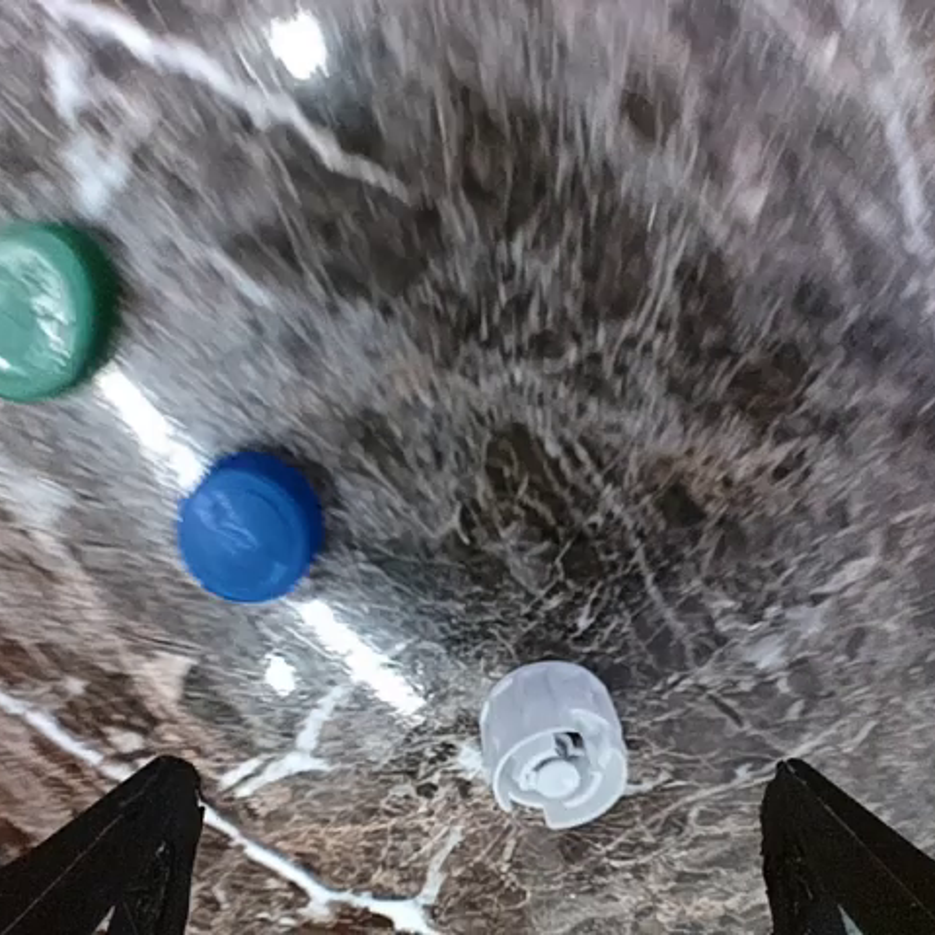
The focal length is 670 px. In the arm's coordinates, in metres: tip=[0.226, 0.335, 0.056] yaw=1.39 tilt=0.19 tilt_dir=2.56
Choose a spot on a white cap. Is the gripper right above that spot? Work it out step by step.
White cap: at (550, 731)
Where the gripper would land: (463, 647)
Error right in the image ≈ 0.016 m
Error up in the image ≈ -0.009 m
Image right, in the arm's axes = (cos(yaw), sin(yaw)) = (cos(1.39), sin(1.39)) = (0.180, 0.984)
Image up, in the arm's axes = (-sin(yaw), cos(yaw)) = (-0.984, 0.180)
Move = error right × image right + error up × image up = 0.016 × (0.180, 0.984) + (-0.009) × (-0.984, 0.180) = (0.012, 0.014) m
Target = tip + move = (0.226, 0.335) + (0.012, 0.014) = (0.238, 0.349) m
Length of the move = √(0.012² + 0.014²) = 0.018 m
Lined up (within 0.02 m)? 0.018 < 0.02, so yes
